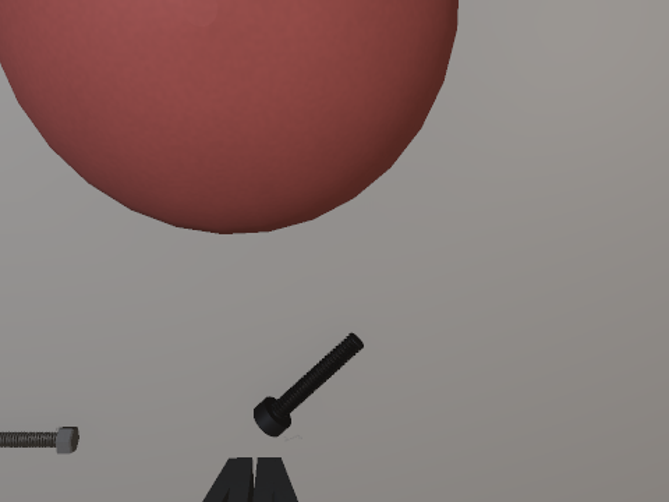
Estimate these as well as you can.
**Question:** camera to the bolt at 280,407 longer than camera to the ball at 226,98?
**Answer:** yes

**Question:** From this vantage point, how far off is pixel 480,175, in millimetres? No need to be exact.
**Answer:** approximately 134 mm

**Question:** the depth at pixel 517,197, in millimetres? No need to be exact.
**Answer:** approximately 137 mm

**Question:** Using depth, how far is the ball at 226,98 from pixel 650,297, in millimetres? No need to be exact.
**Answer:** approximately 129 mm

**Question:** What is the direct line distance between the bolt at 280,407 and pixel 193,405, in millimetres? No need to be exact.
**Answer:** approximately 25 mm

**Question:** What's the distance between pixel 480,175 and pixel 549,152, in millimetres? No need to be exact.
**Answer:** approximately 16 mm

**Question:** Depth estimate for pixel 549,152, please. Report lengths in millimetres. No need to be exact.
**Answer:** approximately 134 mm

